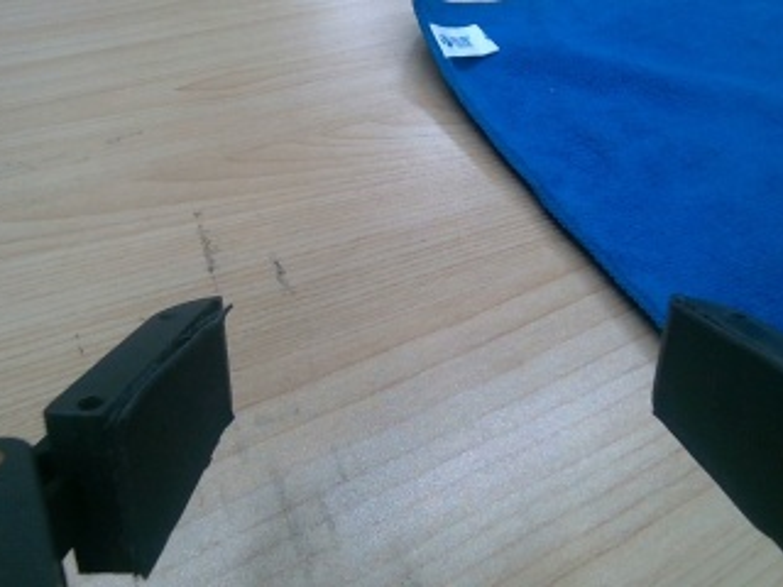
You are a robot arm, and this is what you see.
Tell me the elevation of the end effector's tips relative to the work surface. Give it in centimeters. 4.5 cm.
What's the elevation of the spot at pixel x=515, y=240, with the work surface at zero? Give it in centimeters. 0.0 cm.
